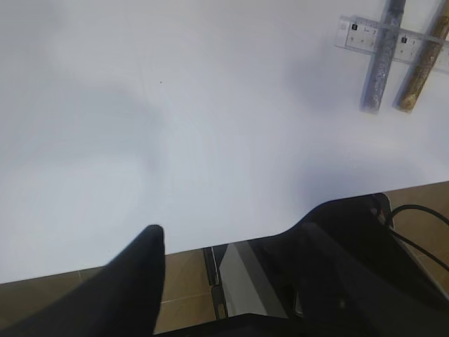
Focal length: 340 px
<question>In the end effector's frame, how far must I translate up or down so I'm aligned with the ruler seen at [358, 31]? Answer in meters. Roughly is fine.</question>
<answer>0.07 meters up</answer>
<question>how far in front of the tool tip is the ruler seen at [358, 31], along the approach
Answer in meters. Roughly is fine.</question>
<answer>0.26 meters</answer>
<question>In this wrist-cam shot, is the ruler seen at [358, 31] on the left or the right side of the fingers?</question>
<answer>right</answer>
